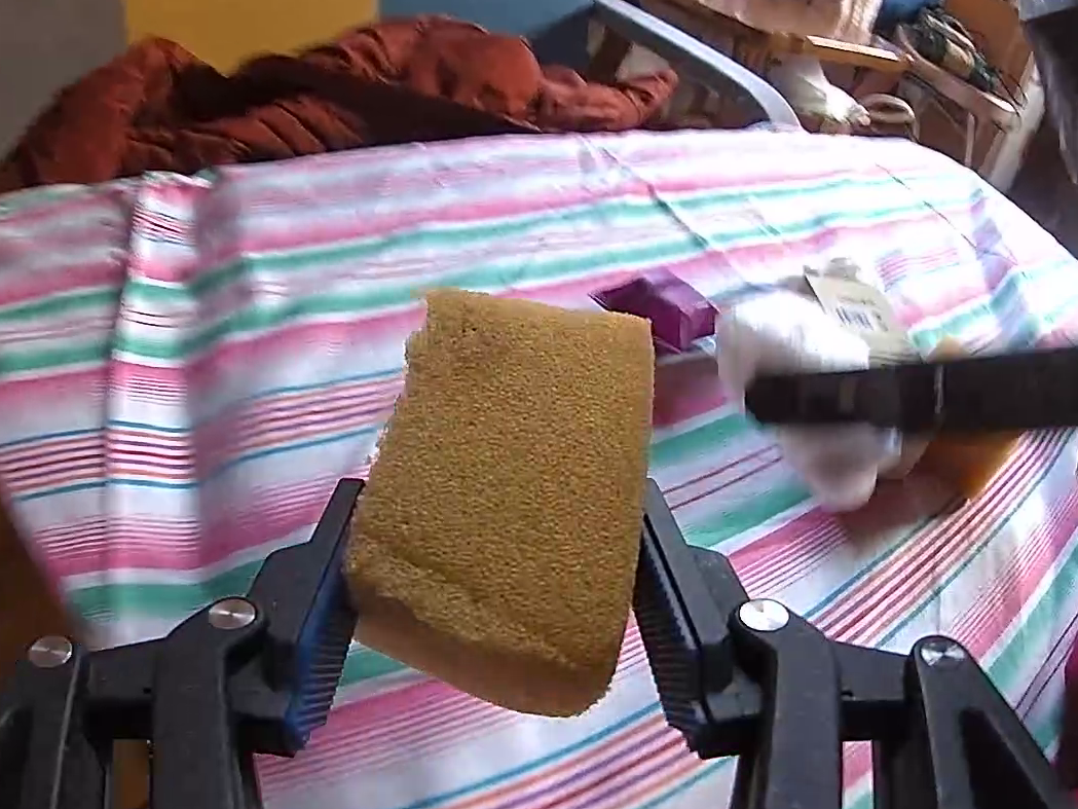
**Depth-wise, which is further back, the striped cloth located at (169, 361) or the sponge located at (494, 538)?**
the striped cloth

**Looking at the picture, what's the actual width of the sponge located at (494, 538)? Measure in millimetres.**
44mm

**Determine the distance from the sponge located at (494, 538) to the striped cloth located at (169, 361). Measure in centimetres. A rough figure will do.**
25cm

